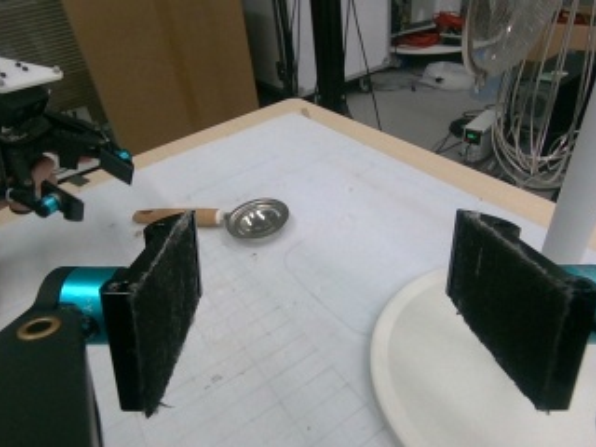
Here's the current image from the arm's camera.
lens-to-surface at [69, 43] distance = 2242 mm
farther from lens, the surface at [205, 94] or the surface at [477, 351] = The surface at [205, 94]
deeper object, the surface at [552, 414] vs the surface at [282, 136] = The surface at [282, 136]
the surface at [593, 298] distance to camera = 67 mm
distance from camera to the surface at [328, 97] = 1525 mm
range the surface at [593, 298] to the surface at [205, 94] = 2083 mm
